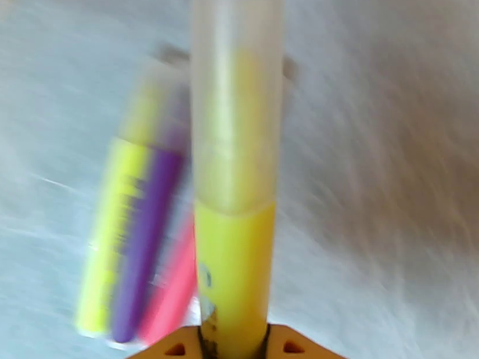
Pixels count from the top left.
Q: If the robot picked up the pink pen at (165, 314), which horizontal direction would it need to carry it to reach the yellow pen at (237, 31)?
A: right
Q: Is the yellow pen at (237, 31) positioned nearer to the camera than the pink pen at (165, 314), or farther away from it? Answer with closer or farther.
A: closer
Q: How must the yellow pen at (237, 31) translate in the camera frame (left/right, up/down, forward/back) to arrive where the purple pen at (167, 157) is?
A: left 0.024 m, down 0.023 m and forward 0.098 m
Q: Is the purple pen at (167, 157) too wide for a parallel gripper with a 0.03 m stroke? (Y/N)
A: N
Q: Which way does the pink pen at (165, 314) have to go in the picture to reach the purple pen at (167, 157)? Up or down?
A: up
